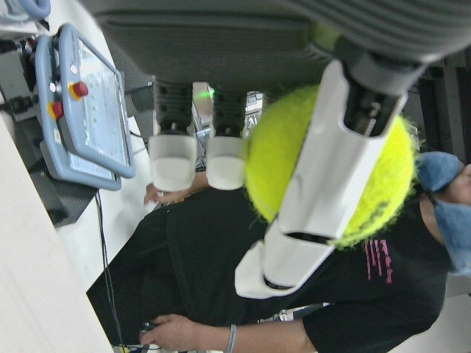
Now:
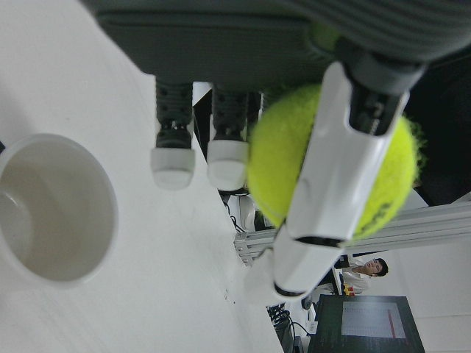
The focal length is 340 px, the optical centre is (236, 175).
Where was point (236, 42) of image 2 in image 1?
on the gripper
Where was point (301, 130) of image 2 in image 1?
moved
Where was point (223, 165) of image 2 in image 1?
moved
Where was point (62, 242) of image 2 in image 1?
out of view
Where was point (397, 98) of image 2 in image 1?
on the gripper
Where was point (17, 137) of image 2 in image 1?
out of view
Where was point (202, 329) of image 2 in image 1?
out of view
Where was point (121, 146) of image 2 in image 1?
out of view
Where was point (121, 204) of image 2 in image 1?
out of view
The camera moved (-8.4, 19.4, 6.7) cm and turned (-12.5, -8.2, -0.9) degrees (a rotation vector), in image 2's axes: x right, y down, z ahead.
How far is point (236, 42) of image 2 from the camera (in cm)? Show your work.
Same point in image 1: it moves with the camera, so can't triangulate
Depth by eye ≈ 8.2 cm
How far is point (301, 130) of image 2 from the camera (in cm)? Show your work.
Same point in image 1: it moved, so can't triangulate
Depth by eye ≈ 10.5 cm
